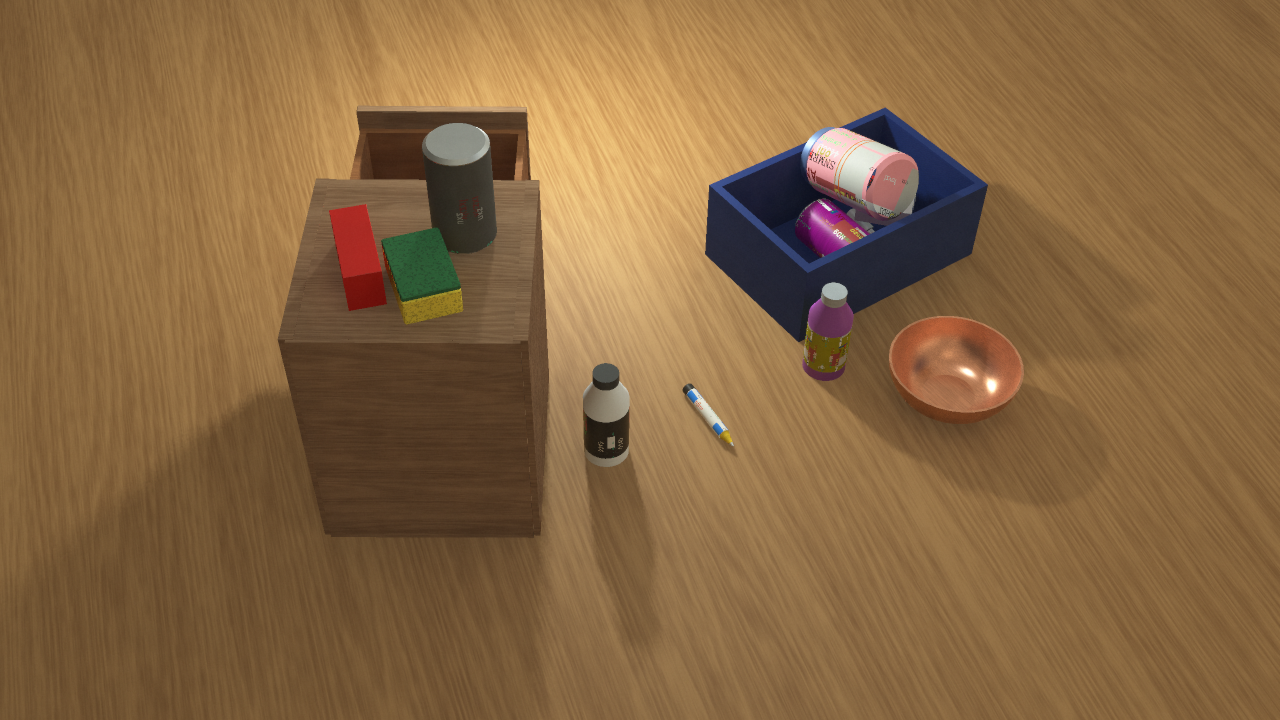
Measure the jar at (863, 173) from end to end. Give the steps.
Physical size ≈ 15.8 cm
Endpoints: (805, 145), (913, 197)
Size in pixels = √((913 − 805)² + (197 − 145)²) = 120 px
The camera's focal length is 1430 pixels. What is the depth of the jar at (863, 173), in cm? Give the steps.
Distance from the camera = focal length × physical size / size in pixels = 1430 × 15.8 / 120 = 188.3 cm
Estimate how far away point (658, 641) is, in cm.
151.0
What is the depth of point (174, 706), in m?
1.45
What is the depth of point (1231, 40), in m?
2.30
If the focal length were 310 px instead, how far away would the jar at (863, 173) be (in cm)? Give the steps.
Distance from the camera = focal length × physical size / size in pixels = 310 × 15.8 / 120 = 40.8 cm
